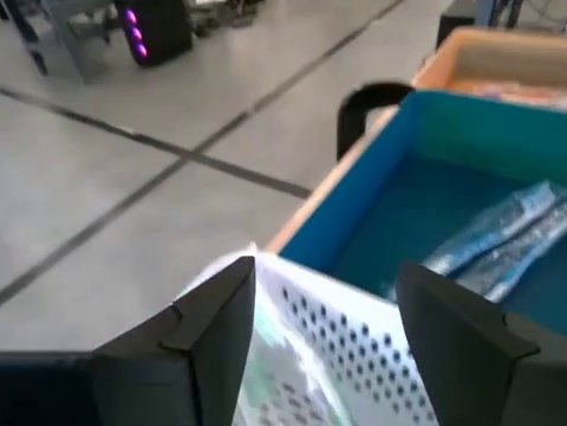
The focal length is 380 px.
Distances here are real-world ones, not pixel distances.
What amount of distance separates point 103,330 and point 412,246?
4.173ft

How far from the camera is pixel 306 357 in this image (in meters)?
0.200

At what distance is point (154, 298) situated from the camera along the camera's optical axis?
1362 mm

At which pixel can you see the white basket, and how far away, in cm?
(353,337), 18.1 cm

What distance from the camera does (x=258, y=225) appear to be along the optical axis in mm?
1596

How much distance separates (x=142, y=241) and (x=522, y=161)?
4.933 feet

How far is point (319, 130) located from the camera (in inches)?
83.93

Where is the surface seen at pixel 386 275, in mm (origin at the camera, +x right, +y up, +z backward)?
(76, -46, -277)

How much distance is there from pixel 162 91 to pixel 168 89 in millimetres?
44

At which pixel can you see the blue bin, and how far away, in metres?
(471, 130), 0.339 metres

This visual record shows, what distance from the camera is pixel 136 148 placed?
2172mm

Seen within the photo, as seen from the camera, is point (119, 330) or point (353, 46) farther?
point (353, 46)

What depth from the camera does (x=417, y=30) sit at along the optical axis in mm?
3245

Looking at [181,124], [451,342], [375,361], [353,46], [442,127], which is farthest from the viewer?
[353,46]

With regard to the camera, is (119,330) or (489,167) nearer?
(489,167)

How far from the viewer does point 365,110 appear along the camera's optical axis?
0.408 meters

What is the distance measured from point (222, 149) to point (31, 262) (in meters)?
1.014

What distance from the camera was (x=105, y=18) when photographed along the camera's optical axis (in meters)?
3.162

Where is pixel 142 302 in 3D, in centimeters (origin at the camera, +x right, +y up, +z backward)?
(-49.8, -31.5, -135.9)
